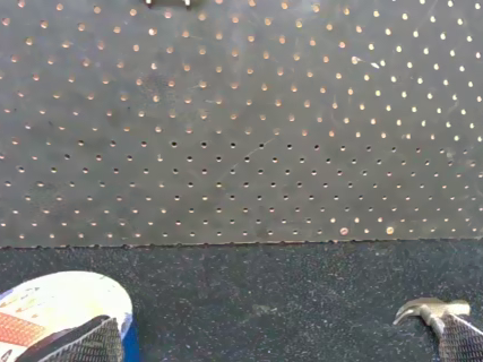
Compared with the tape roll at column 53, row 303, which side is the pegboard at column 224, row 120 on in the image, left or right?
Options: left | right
right
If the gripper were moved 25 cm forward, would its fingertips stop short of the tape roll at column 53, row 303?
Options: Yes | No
No
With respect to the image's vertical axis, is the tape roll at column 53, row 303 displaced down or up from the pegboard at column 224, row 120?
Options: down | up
down
